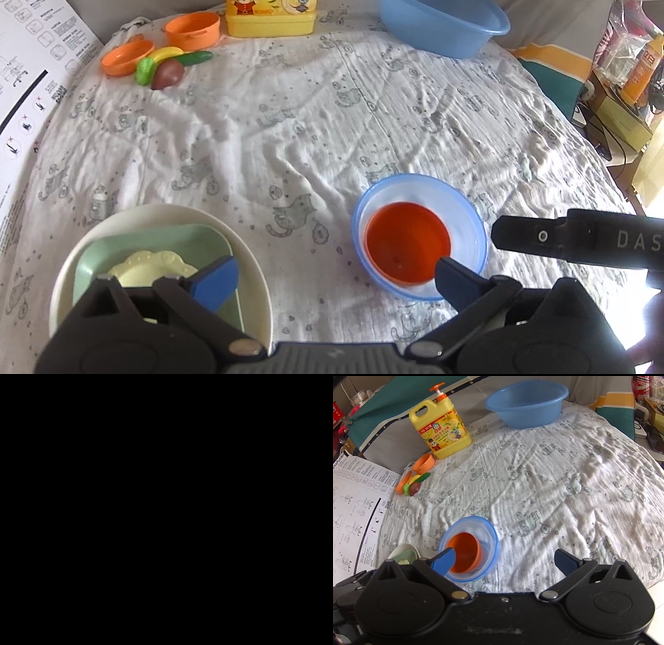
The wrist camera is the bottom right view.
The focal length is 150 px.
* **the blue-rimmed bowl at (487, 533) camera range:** 0.22m
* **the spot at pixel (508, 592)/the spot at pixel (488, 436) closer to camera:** The spot at pixel (508, 592)
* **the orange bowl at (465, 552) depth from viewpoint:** 0.22m
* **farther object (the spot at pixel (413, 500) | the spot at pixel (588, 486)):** The spot at pixel (413, 500)
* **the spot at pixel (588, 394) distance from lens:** 0.41m
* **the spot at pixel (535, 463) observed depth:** 0.32m
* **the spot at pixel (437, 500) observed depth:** 0.38m
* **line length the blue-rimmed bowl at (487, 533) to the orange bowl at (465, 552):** 0.05m
